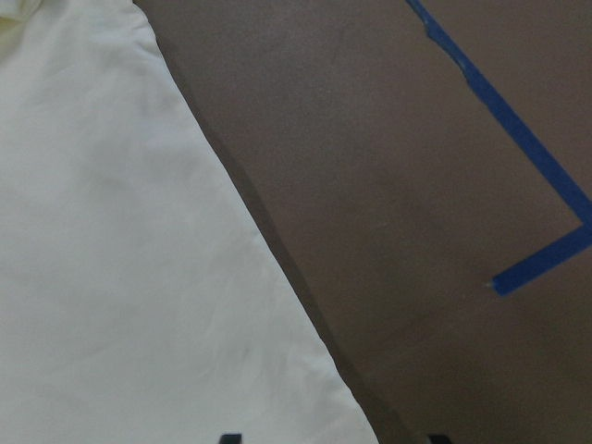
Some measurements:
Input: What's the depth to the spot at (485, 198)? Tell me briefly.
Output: About 22.2 centimeters.
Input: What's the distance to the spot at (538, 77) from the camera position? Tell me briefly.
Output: 23.4 centimeters from the camera.
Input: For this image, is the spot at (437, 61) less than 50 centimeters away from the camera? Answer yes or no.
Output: Yes.
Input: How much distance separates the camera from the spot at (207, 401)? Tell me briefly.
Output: Close to 22.1 centimeters.
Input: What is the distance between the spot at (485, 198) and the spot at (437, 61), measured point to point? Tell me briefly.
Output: Straight line: 8.7 centimeters.
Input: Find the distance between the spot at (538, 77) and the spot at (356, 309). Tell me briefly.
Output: Approximately 16.2 centimeters.
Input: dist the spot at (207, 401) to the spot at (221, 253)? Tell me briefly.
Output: About 7.7 centimeters, straight-line.
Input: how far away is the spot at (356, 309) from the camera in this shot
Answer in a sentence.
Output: It's 22.0 centimeters away.
